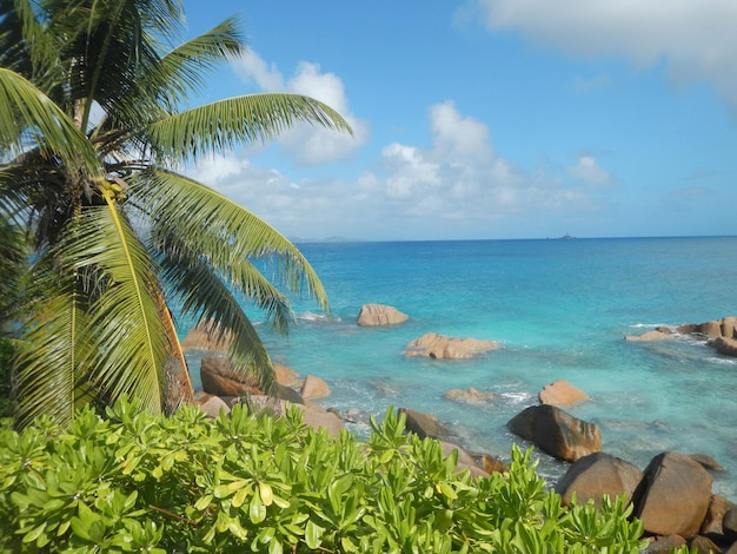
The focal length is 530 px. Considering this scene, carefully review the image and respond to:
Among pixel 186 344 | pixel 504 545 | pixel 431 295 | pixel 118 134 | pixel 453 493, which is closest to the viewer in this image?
pixel 504 545

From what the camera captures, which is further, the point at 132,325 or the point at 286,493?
the point at 132,325

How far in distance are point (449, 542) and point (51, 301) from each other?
230 inches

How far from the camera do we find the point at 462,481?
93.7 inches

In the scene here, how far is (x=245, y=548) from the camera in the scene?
2270mm

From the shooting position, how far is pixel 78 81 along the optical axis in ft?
22.2

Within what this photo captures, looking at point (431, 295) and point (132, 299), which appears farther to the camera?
point (431, 295)

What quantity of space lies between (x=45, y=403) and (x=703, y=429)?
14.8 metres

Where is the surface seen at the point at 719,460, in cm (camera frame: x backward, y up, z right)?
(-1173, -408, 783)

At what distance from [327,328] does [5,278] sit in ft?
72.4

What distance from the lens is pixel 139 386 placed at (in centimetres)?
533

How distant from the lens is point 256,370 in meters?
7.38

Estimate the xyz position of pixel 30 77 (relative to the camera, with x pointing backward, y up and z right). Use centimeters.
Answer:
(-642, 243, -413)

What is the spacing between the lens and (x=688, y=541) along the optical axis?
317 inches

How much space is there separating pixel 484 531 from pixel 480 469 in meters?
7.63

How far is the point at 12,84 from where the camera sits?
15.3 feet

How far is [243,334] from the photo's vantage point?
23.9 feet

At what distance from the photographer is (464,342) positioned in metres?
22.2

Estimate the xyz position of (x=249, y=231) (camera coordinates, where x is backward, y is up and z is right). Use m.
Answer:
(-6.48, 0.56, -1.47)

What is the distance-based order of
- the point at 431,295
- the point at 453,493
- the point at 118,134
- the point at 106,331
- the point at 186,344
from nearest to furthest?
the point at 453,493 < the point at 106,331 < the point at 118,134 < the point at 186,344 < the point at 431,295

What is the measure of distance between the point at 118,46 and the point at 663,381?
60.7 ft

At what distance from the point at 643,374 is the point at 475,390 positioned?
278 inches

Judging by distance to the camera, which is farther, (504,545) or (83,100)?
(83,100)
